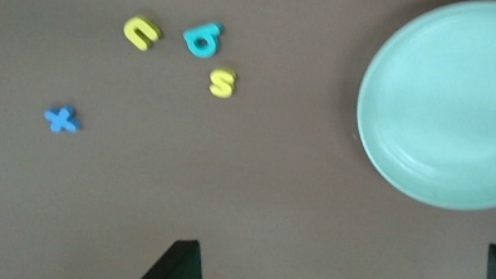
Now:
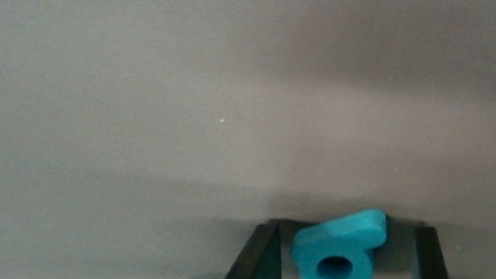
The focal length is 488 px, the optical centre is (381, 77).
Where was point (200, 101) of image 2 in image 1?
out of view
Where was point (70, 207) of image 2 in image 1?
[100, 16]
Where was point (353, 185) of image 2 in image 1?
[208, 11]
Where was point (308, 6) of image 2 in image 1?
out of view
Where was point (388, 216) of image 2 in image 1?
[222, 25]
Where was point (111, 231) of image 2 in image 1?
[116, 27]
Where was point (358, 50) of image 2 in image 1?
out of view
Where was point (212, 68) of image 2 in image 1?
out of view
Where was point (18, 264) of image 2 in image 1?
[79, 40]
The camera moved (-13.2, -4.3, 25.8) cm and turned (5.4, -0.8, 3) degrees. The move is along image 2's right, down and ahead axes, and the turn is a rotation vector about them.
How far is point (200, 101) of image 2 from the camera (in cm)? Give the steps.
Same point in image 1: out of view, so can't triangulate
Estimated depth ≈ 14.5 cm
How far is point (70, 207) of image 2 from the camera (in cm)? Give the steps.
Same point in image 1: (100, 16)
Lens distortion: small
With the camera's turn undone = (100, 16) rotated by (-5.4, 0.8, -3) degrees = (109, 77)
Parallax in y = 77 - 207 = -130 px
Pixels from centre = 77 - 77 = 0 px
Depth = (focal length · move down - pixels from centre · move ahead) / parallax = (488 · (-4.3) - 0 · 25.8) / (-130) = (-2098.4 - 0) / (-130) = -2098.4 / (-130) = 16.1 cm
